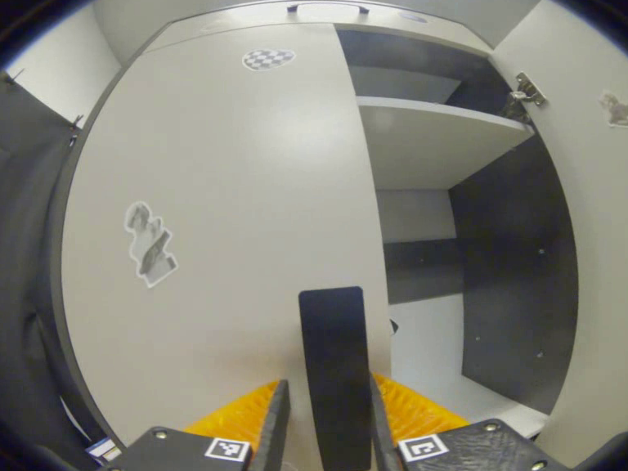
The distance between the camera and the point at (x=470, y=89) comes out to 12.9 inches.
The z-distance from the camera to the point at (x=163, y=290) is 6.0 inches.
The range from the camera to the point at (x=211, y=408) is 5.3 inches.
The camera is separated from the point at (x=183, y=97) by 7.4 inches.
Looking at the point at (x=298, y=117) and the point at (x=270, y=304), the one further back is the point at (x=298, y=117).
